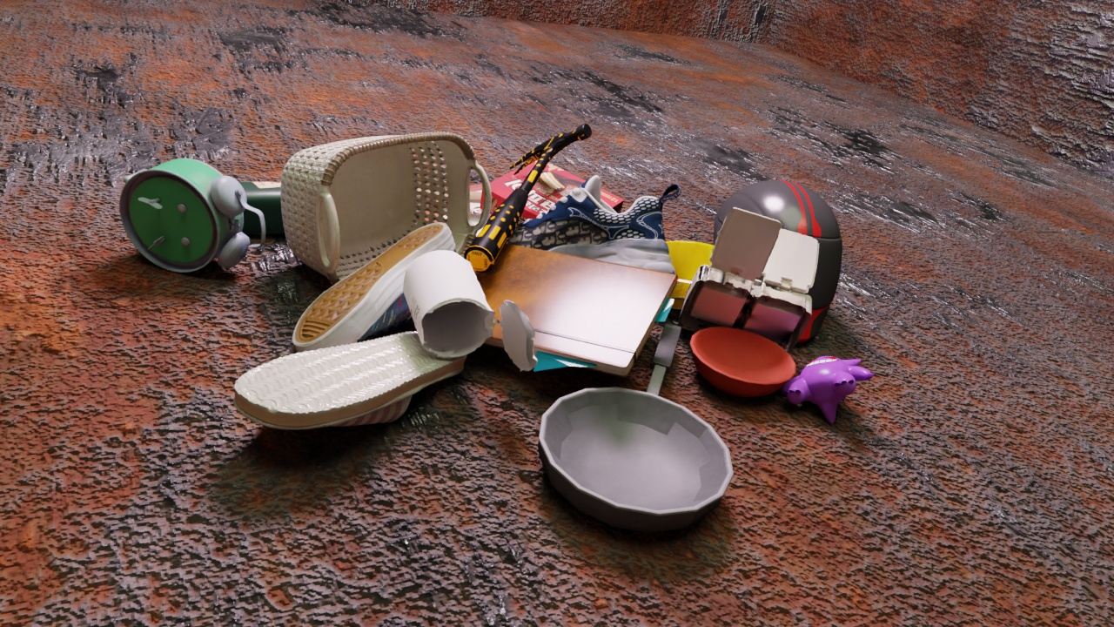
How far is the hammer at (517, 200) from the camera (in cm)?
101.1
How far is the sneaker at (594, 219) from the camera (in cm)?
99.9
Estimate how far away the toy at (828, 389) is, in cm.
90.0
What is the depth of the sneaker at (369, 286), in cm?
88.1
